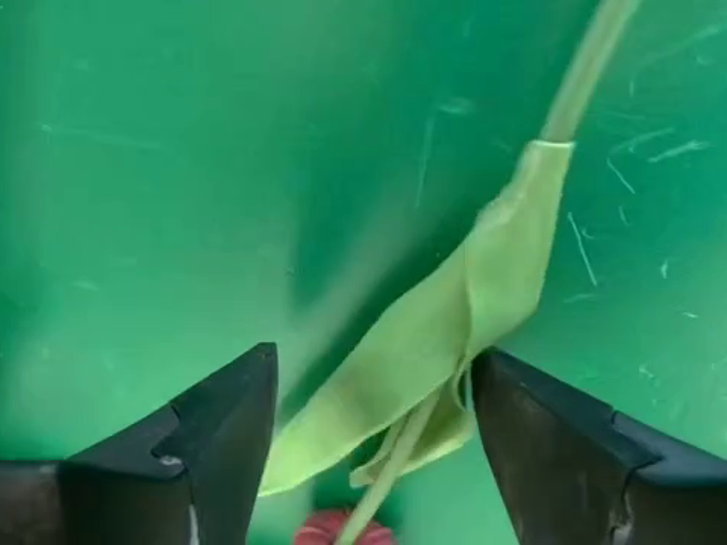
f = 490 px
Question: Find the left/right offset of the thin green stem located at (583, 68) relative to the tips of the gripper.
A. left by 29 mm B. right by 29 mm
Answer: B.

